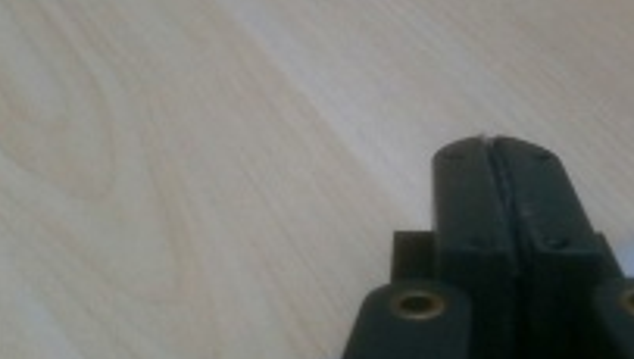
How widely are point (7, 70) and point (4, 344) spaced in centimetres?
6.9

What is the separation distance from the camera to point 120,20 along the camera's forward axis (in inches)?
7.10

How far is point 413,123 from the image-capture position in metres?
0.15

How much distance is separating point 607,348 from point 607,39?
0.11m

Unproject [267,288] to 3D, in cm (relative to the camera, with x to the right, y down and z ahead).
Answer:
(-0.9, 2.2, 14.1)

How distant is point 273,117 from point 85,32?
0.185 ft

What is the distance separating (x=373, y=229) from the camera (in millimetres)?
143

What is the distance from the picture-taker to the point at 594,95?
14.9cm

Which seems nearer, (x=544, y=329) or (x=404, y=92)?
(x=544, y=329)

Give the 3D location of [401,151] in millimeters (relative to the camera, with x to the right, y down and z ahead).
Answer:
(19, -6, 150)

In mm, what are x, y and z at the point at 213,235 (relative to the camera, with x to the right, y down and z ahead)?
(-21, 12, 149)

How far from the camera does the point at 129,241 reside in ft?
0.50

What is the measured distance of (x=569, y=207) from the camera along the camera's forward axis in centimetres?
8.3

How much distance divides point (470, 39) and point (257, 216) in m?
0.07

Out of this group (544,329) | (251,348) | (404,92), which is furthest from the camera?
(404,92)

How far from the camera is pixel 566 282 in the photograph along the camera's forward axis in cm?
7.4

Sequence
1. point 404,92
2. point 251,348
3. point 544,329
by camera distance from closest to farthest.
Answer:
point 544,329 < point 251,348 < point 404,92

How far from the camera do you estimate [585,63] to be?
15.3 centimetres

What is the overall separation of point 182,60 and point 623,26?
108mm

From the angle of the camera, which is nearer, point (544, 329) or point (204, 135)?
point (544, 329)

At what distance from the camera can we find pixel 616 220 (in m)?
0.14

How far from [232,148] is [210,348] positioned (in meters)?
0.04

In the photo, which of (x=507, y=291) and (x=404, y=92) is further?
(x=404, y=92)
